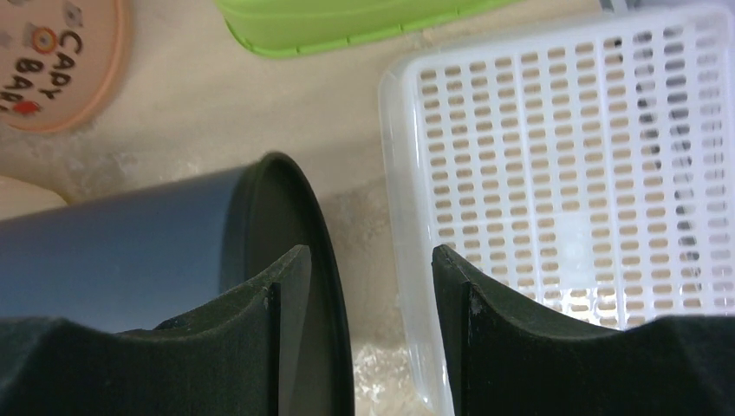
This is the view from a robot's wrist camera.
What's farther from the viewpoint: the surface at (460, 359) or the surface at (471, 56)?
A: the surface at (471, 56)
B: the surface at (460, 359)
A: the surface at (471, 56)

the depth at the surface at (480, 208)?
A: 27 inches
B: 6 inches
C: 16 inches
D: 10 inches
D: 10 inches

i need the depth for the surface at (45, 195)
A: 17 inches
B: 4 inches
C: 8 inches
A: 17 inches

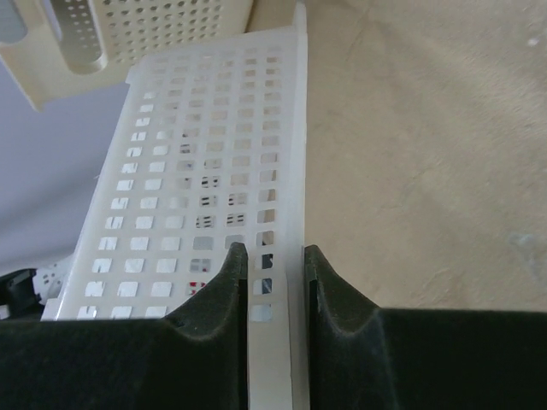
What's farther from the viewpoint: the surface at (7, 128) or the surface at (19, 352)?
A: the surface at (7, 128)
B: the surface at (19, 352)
A: the surface at (7, 128)

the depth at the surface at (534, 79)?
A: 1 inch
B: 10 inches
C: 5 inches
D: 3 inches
C: 5 inches

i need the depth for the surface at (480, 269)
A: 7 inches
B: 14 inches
A: 7 inches

